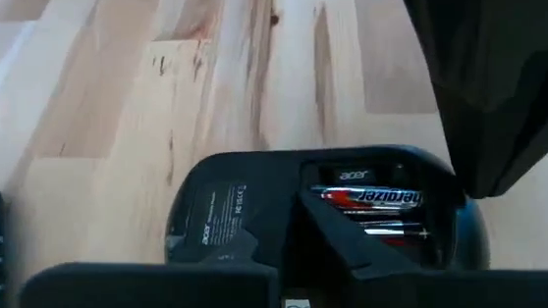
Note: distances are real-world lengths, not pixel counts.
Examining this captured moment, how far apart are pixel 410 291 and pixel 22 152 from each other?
0.20 m

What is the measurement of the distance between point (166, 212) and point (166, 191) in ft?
0.03

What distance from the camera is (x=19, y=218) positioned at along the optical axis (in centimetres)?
15.1

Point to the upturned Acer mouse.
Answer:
(244, 218)

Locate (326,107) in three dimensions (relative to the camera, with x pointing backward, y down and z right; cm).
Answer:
(-16.6, -2.4, 2.7)

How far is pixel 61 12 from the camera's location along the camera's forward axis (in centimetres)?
22.8

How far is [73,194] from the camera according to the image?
15.4 centimetres

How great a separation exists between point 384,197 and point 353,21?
132 mm

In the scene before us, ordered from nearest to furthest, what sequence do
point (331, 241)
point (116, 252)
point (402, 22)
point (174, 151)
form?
point (331, 241), point (116, 252), point (174, 151), point (402, 22)

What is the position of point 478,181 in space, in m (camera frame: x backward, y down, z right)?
(-0.099, 0.009, 0.063)

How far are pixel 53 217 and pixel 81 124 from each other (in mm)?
54

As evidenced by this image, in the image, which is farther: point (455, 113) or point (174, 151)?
point (174, 151)

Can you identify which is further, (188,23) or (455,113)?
(188,23)

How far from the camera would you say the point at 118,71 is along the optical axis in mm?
193

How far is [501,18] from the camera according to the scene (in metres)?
0.07

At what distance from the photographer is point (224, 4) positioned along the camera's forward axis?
214mm

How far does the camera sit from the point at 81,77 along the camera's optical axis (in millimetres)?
193

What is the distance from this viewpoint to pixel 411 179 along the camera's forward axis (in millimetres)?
107
